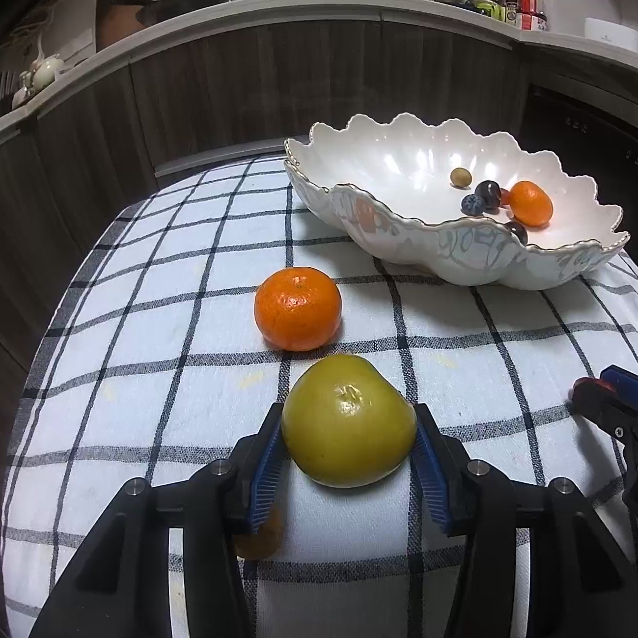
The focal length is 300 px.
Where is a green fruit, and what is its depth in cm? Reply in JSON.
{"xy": [347, 426], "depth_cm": 8.7}
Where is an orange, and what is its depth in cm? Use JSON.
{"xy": [298, 302], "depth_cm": 13.8}
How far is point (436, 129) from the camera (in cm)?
28.7
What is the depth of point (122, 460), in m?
0.109
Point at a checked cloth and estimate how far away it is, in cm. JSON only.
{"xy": [154, 368], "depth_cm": 14.5}
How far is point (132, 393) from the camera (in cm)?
13.3
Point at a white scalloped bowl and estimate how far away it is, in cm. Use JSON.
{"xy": [372, 180], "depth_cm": 27.5}
